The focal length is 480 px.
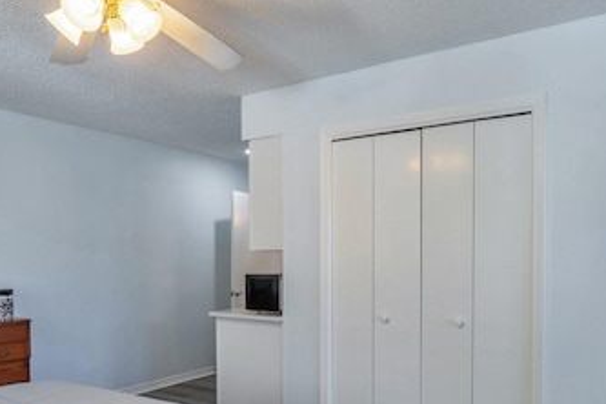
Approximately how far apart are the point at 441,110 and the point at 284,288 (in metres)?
1.53

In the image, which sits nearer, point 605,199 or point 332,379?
point 605,199

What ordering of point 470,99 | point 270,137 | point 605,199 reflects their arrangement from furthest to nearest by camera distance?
point 270,137, point 470,99, point 605,199

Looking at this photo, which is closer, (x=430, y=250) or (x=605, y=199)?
(x=605, y=199)

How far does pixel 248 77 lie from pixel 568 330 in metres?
2.43

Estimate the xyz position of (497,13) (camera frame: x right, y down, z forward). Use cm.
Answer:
(95, -88, 237)

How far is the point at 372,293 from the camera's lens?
2929mm

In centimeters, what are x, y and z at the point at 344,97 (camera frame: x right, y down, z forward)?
(29, -64, 318)

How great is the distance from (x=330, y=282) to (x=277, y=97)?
1.35 metres

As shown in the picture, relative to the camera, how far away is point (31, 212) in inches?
166

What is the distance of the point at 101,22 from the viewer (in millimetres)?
1878

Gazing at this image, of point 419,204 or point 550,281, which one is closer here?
point 550,281

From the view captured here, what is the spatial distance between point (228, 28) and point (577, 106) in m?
1.80

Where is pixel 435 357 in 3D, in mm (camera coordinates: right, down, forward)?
(783, 912, 2638)

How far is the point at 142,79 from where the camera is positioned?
3371mm

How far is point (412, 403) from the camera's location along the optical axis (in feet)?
8.83

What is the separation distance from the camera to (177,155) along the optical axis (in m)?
5.46

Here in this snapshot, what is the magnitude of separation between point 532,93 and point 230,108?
229 centimetres

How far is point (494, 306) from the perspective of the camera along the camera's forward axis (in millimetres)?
2492

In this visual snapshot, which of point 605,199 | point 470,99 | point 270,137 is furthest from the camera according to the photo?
point 270,137

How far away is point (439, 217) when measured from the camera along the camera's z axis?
2.74 meters

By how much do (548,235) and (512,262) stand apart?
232 mm

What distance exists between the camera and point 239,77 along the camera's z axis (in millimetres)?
3286
